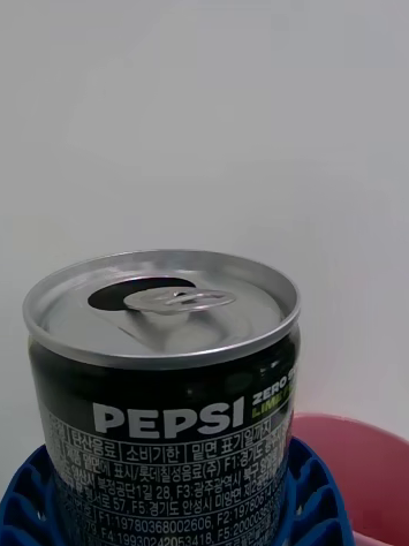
Which is further into the scene, point (x=265, y=35) or point (x=88, y=139)?

Point (x=265, y=35) is deeper.

Which is further into the scene, point (x=99, y=203) or point (x=377, y=431)?

Point (x=377, y=431) is deeper.

Which is further into the scene, point (x=401, y=452) or point (x=366, y=415)?

Point (x=366, y=415) is deeper.

